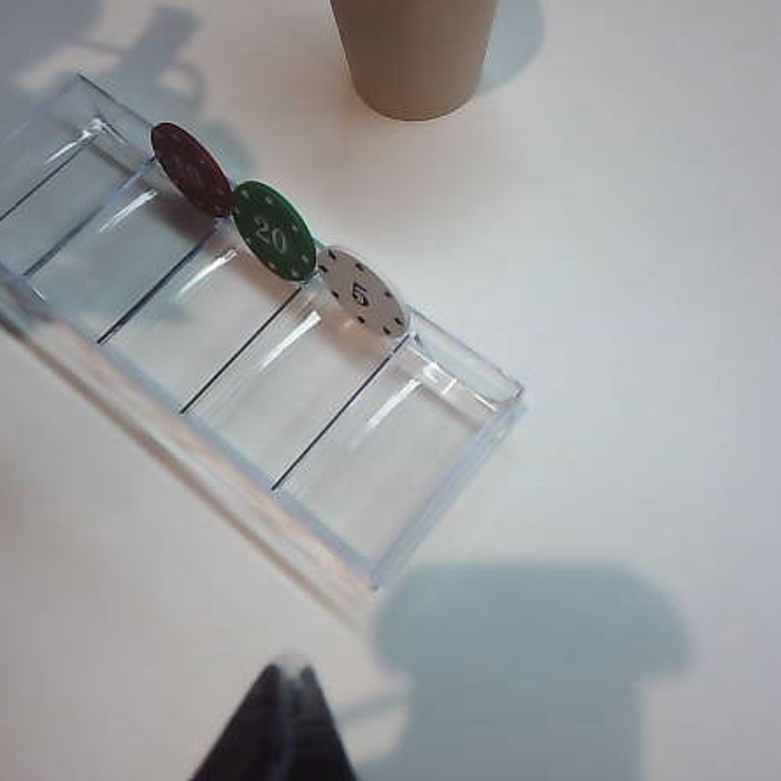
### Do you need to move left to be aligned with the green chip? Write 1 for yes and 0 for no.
1

